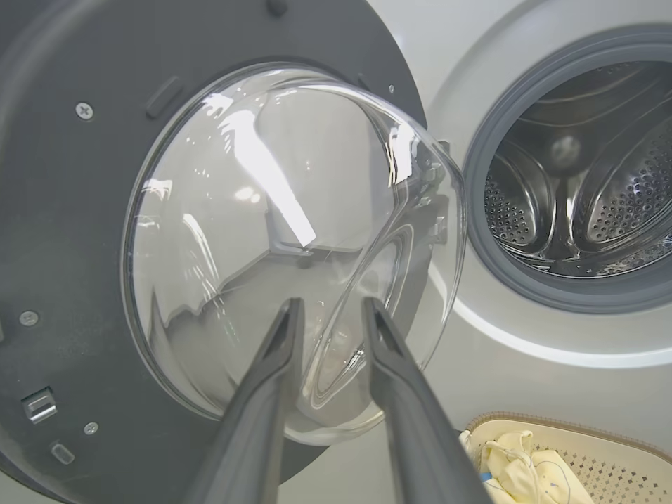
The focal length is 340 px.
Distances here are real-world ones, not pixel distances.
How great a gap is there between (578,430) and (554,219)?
436 mm

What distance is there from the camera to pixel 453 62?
1.333 feet

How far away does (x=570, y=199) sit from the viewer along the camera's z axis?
0.728 m

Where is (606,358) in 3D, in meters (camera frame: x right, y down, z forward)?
(0.382, 0.151, 0.483)

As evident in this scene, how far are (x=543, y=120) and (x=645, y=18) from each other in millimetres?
357

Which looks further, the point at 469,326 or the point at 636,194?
the point at 636,194

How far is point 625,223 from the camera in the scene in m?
0.701

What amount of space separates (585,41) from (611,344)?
0.388 meters

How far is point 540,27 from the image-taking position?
36.8 centimetres

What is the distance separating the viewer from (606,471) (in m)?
0.476

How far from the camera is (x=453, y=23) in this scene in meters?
0.392

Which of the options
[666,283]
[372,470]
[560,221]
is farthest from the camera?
[560,221]

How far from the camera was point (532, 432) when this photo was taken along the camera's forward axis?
47.3 cm

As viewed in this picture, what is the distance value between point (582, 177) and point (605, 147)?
6.7 cm

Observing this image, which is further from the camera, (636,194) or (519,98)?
(636,194)

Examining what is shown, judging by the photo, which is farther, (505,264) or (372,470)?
(372,470)

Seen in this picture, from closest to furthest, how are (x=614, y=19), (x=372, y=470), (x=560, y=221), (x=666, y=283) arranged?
(x=614, y=19) < (x=666, y=283) < (x=372, y=470) < (x=560, y=221)

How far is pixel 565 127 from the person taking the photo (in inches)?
25.99

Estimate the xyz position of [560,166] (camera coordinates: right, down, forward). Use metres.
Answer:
(0.452, -0.173, 0.709)

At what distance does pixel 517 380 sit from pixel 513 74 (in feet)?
1.413

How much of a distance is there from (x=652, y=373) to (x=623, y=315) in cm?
8.5

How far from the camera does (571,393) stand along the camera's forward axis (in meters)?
0.507

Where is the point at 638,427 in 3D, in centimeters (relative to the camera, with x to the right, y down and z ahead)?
(44.1, 25.6, 48.6)
